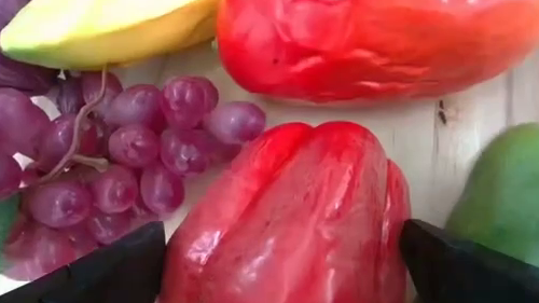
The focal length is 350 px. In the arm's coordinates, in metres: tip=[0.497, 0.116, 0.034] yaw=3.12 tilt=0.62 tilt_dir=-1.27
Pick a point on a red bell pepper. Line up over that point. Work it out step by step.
Red bell pepper: at (284, 291)
Where the gripper would land: (284, 237)
Gap right in the image ≈ 0.002 m
Gap up in the image ≈ -0.014 m
Image right, in the arm's axes = (cos(yaw), sin(yaw)) = (cos(3.12), sin(3.12)) = (-1.000, 0.022)
Image up, in the arm's axes = (-sin(yaw), cos(yaw)) = (-0.022, -1.000)
Move = gap right × image right + gap up × image up = 0.002 × (-1.000, 0.022) + (-0.014) × (-0.022, -1.000) = (-0.002, 0.014) m
New position = tip + move = (0.497, 0.116) + (-0.002, 0.014) = (0.495, 0.130) m
Length of the move = √((-0.002)² + 0.014²) = 0.014 m
Lined up already (within 0.02 m)? 0.014 < 0.02, so yes
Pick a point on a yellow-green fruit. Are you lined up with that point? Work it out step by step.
Yellow-green fruit: at (96, 23)
Where the gripper would land: (284, 237)
Gap right in the image ≈ -0.061 m
Gap up in the image ≈ 0.073 m
Image right, in the arm's axes = (cos(yaw), sin(yaw)) = (cos(3.12), sin(3.12)) = (-1.000, 0.022)
Image up, in the arm's axes = (-sin(yaw), cos(yaw)) = (-0.022, -1.000)
Move = gap right × image right + gap up × image up = -0.061 × (-1.000, 0.022) + 0.073 × (-0.022, -1.000) = (0.059, -0.074) m
New position = tip + move = (0.497, 0.116) + (0.059, -0.074) = (0.556, 0.042) m
Length of the move = √(0.059² + (-0.074)²) = 0.095 m
Lined up (within 0.02 m)? 0.095 ≥ 0.02, so no
